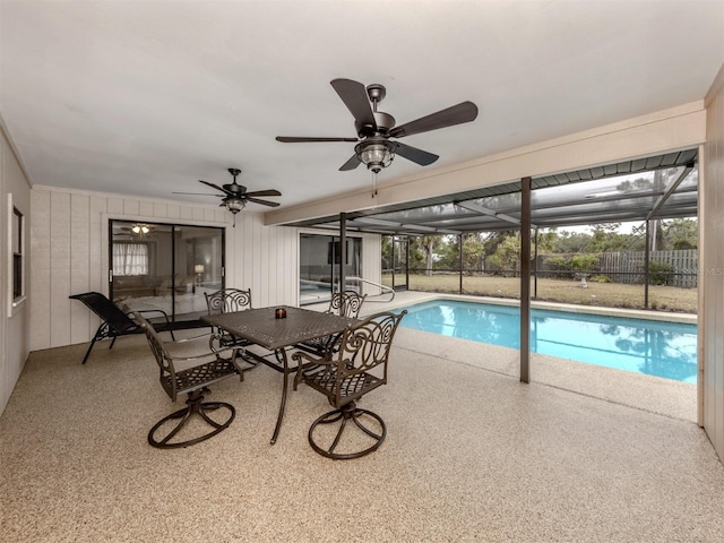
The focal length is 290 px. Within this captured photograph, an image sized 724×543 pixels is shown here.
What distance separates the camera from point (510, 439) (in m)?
2.10

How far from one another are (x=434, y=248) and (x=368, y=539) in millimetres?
10190

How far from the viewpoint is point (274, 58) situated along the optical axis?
1.62 meters

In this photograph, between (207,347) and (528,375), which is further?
(207,347)

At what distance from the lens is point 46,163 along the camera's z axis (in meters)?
3.27

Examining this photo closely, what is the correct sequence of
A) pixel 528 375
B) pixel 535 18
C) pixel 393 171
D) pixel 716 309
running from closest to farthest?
1. pixel 535 18
2. pixel 716 309
3. pixel 528 375
4. pixel 393 171

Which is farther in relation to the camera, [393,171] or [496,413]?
[393,171]

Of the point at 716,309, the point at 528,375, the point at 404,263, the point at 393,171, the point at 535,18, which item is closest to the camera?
the point at 535,18

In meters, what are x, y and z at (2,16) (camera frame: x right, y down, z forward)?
(-1.64, -1.17, 1.34)

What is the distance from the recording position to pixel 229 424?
7.44ft

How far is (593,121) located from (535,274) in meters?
7.21

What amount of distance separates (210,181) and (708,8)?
14.9 ft

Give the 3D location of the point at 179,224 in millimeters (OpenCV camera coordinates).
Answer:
(-3390, -871, 5430)

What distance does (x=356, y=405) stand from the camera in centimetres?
260

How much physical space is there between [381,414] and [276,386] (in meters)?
1.18

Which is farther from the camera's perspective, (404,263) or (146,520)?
(404,263)

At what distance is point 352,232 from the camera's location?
29.8 ft

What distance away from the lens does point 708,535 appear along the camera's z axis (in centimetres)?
138

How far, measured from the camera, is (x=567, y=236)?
8250 millimetres

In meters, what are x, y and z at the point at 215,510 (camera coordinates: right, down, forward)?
(-0.75, 1.23, 1.51)

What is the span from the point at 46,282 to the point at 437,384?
5544 mm

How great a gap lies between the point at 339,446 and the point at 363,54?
7.97 ft

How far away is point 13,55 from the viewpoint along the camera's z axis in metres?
1.59
